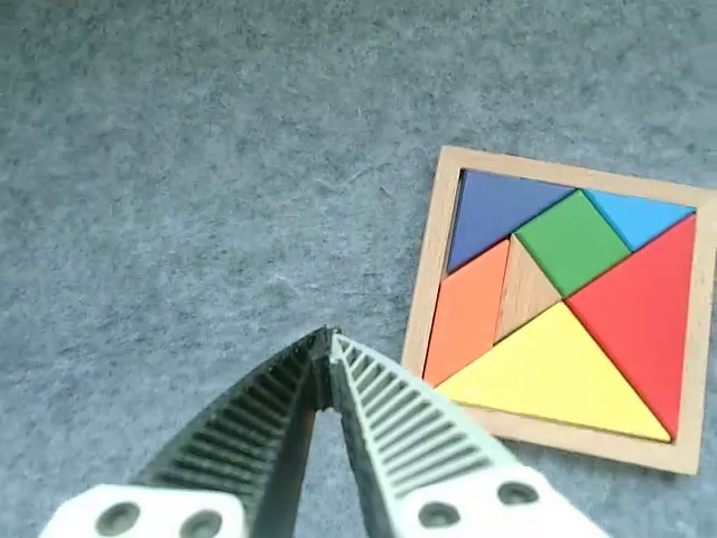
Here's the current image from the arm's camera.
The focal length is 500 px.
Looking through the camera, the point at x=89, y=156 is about 24 centimetres away.
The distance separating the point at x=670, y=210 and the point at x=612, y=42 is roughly 9 centimetres.
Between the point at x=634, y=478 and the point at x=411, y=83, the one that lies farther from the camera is the point at x=411, y=83.
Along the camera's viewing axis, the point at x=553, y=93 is 24 centimetres out.
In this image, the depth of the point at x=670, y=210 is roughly 22 centimetres.
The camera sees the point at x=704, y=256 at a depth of 21 centimetres.
